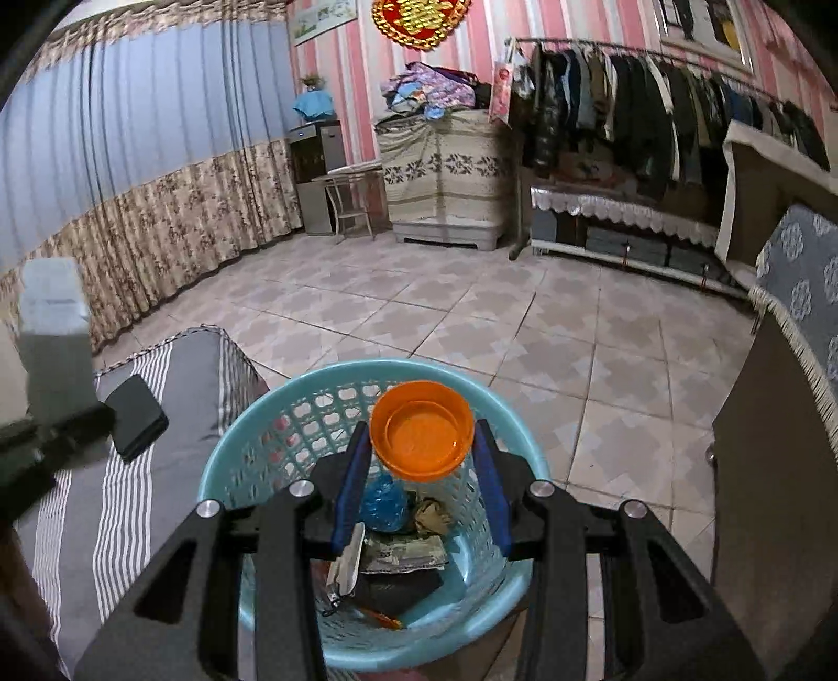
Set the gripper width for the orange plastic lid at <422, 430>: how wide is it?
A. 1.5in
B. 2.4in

A

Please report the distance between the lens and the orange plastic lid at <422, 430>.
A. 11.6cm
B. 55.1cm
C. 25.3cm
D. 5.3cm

A

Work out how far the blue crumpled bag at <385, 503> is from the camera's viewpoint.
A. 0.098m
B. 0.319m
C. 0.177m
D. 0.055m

B

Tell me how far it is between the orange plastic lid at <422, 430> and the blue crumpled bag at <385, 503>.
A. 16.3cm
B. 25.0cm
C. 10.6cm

B

